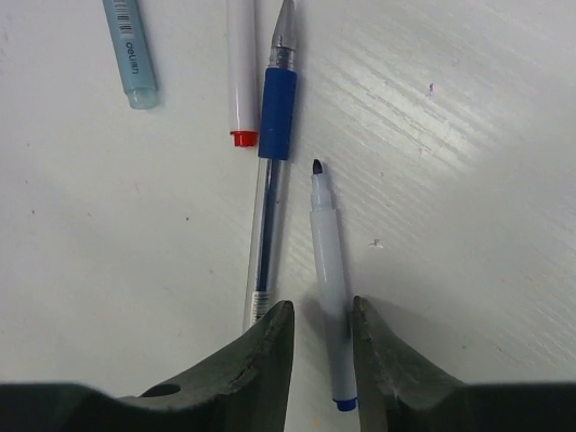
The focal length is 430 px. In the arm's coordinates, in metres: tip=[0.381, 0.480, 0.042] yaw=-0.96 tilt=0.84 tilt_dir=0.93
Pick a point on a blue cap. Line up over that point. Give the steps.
Blue cap: at (343, 406)
Spot straight below the gripper: (322, 308)
Gap right in the picture ≈ 0.008 m
Gap up in the picture ≈ -0.035 m
Picture right, in the arm's axes = (cos(yaw), sin(yaw)) = (cos(-0.96), sin(-0.96)) = (0.574, -0.819)
Picture up, in the arm's axes = (-sin(yaw), cos(yaw)) = (0.819, 0.574)
Move = gap right × picture right + gap up × picture up = 0.008 × (0.574, -0.819) + (-0.035) × (0.819, 0.574) = (-0.024, -0.027) m
New position = tip + move = (0.381, 0.480) + (-0.024, -0.027) = (0.357, 0.453) m
Distance to move = √((-0.024)² + (-0.027)²) = 0.036 m
Lined up before moving (within 0.02 m)? 0.036 ≥ 0.02, so no
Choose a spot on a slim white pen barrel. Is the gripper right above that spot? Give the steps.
Slim white pen barrel: at (243, 103)
Spot straight below the gripper: (322, 308)
Gap right in the picture ≈ -0.025 m
Gap up in the picture ≈ 0.071 m
Picture right, in the arm's axes = (cos(yaw), sin(yaw)) = (cos(-0.96), sin(-0.96)) = (0.574, -0.819)
Picture up, in the arm's axes = (-sin(yaw), cos(yaw)) = (0.819, 0.574)
Move = gap right × picture right + gap up × picture up = -0.025 × (0.574, -0.819) + 0.071 × (0.819, 0.574) = (0.044, 0.061) m
New position = tip + move = (0.381, 0.480) + (0.044, 0.061) = (0.425, 0.541) m
Distance to move = √(0.044² + 0.061²) = 0.075 m
Lined up (within 0.02 m)? 0.075 ≥ 0.02, so no
